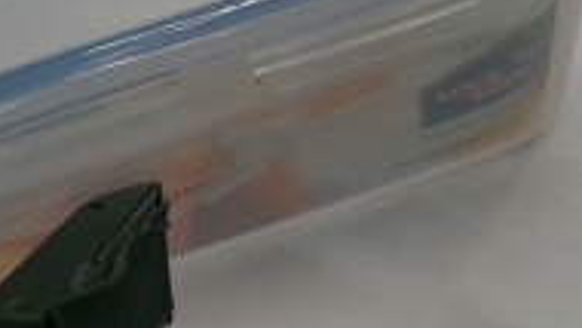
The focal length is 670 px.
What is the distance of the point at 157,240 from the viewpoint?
90 mm

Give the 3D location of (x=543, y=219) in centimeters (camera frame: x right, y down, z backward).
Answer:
(5.8, 1.3, -14.7)

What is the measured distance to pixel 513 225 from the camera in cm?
14.9

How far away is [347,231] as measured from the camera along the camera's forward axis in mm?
158

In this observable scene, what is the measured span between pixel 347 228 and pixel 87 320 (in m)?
0.09

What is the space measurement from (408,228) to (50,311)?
102 mm

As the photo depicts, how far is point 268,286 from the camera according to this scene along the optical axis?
0.508 feet

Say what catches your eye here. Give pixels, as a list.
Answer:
- large container (157, 16)

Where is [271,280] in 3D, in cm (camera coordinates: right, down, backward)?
(-0.4, 2.7, -15.6)

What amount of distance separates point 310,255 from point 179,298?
32 mm

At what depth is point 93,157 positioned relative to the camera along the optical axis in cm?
10.5

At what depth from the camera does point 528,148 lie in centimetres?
15.9

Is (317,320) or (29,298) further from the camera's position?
(317,320)

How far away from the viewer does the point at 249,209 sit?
0.15 metres

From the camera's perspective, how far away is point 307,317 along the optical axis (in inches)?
5.83

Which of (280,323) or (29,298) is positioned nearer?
(29,298)

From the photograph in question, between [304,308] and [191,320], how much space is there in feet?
0.09
